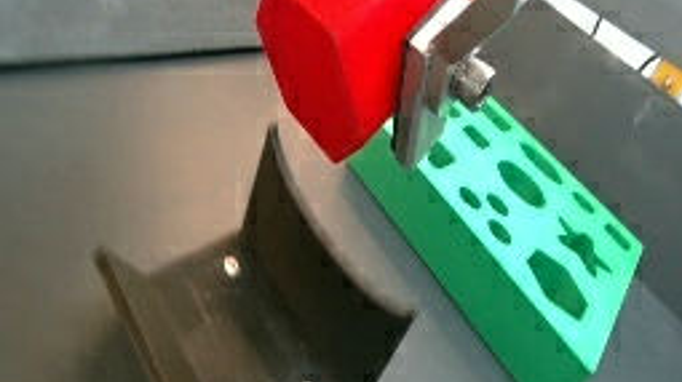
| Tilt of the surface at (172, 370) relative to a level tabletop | 50 deg |
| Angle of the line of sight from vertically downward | 54 deg |
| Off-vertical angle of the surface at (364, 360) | 1 deg |
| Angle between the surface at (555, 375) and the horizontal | 89 deg |
